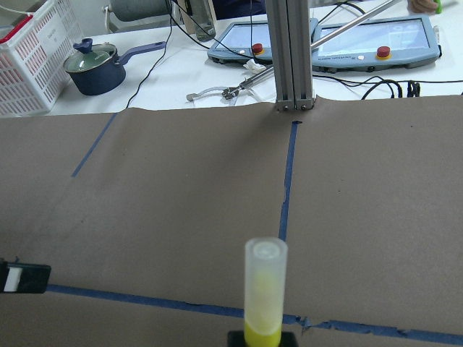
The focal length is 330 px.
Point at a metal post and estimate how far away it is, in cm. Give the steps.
Pixel: (289, 53)
Opposite edges: (272, 56), (311, 53)
Size in the image = √((311 - 272)² + (56 - 53)²) = 39 px
Actual size ≈ 6.2 cm
Depth = focal length × actual size / size in the image = 330 × 6.2 / 39 = 52.5 cm
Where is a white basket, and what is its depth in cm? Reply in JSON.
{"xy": [28, 58], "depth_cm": 92.6}
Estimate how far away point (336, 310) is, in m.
0.366
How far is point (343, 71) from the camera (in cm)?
84.4
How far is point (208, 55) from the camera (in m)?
1.015
